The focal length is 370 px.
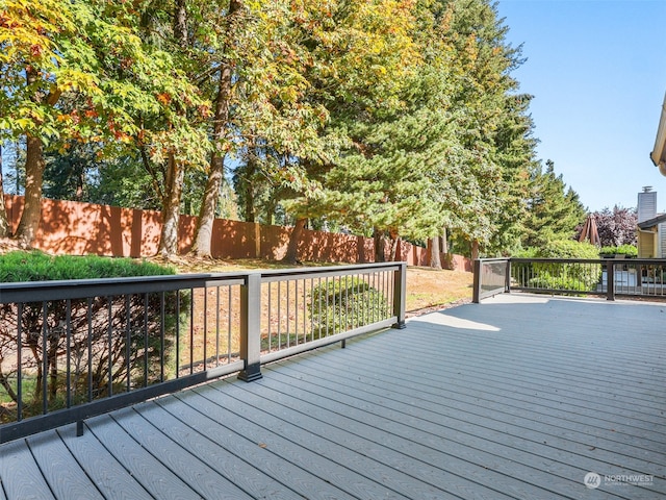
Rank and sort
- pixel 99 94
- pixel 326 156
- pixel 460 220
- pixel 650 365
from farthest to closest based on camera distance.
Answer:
pixel 460 220 > pixel 326 156 > pixel 99 94 > pixel 650 365

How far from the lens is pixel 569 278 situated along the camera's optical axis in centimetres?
878

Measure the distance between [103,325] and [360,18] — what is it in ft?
33.8

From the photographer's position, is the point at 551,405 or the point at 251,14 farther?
the point at 251,14

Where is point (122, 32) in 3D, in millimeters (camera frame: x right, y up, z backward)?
(-3630, 3737, -6453)

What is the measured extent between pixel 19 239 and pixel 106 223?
2.46 m

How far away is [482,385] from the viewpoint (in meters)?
3.02

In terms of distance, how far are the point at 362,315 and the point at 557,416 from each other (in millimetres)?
2628

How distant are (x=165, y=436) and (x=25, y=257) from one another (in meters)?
1.71

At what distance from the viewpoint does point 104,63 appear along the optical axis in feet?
24.3

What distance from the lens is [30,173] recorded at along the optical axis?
8969 millimetres

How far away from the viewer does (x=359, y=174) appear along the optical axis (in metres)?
10.1

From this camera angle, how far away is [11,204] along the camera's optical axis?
31.8 feet

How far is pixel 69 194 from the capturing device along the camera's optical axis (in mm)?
18922

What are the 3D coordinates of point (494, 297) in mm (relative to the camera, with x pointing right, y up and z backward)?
(3547, -1038, -8211)

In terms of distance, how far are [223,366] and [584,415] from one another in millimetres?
2545

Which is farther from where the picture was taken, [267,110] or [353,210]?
[353,210]

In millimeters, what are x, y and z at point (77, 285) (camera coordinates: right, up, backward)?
(-1401, -197, -2055)

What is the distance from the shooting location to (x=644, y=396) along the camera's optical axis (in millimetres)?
2814

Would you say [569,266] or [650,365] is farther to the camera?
[569,266]

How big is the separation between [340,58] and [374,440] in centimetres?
1005

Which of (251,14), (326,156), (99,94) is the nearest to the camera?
(99,94)

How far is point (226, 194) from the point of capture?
16359 mm
